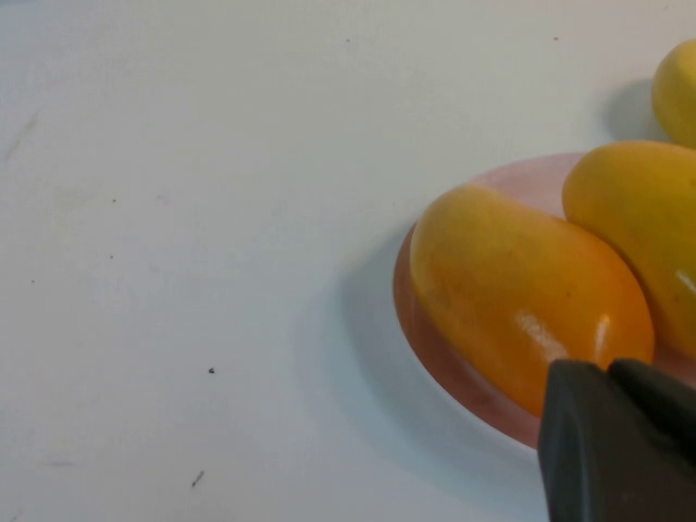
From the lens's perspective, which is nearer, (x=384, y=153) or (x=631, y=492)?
(x=631, y=492)

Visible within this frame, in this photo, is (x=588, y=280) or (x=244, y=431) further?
(x=244, y=431)

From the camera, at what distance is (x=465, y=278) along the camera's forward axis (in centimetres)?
23.6

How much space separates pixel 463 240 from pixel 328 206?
13.1cm

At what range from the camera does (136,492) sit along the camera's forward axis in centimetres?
24.7

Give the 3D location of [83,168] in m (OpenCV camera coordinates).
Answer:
(-0.167, -0.065, 0.424)

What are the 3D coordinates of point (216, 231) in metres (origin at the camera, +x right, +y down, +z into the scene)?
(-0.069, -0.021, 0.358)

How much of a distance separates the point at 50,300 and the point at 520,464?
239mm

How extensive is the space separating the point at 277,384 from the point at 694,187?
0.176 meters

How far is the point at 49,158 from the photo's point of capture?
0.439 meters

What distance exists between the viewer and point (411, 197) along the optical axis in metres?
0.357

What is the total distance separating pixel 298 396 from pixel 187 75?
0.325 meters

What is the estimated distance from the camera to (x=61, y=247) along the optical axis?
365 millimetres

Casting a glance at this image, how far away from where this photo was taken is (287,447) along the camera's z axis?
0.252 m

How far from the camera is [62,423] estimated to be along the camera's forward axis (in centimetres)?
27.6

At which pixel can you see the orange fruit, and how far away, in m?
(522, 300), 0.220 m

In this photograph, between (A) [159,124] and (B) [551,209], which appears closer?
(B) [551,209]

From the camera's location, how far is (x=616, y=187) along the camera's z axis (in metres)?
0.255
